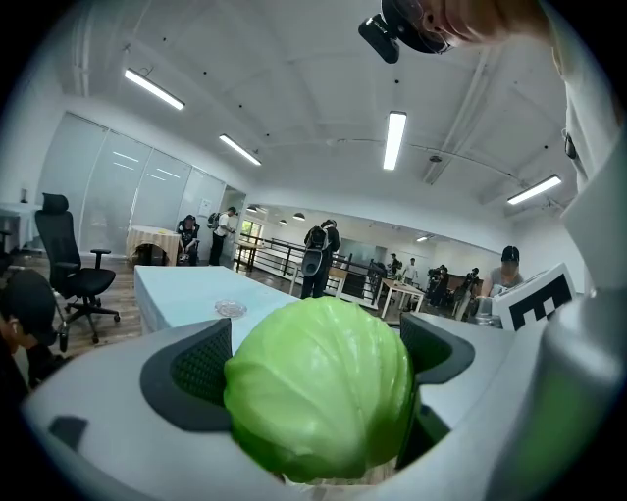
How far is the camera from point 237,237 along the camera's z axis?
175.42 inches

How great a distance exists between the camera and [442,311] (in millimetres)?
3923

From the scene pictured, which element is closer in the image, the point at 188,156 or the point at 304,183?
the point at 188,156

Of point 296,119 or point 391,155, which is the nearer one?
point 391,155

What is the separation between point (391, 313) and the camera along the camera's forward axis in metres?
3.155

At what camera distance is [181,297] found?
583mm

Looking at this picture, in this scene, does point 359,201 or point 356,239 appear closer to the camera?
point 359,201

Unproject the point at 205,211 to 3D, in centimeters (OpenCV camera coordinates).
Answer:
(-278.1, -100.4, 326.6)

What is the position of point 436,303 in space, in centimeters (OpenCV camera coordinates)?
(455.1, 199.4, 441.7)

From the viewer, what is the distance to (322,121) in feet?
7.813

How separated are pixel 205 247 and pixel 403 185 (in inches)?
208.89

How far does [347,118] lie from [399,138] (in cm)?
136.0

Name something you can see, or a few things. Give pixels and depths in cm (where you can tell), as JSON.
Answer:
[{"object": "dish", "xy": [230, 309], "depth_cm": 65.3}, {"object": "cabbage", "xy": [318, 386]}]

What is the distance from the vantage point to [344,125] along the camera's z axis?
7.819 feet

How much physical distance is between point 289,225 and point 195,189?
3229 millimetres

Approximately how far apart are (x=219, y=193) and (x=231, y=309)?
4005 millimetres

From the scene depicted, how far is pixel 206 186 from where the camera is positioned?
3.101m

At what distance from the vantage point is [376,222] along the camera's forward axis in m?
3.344
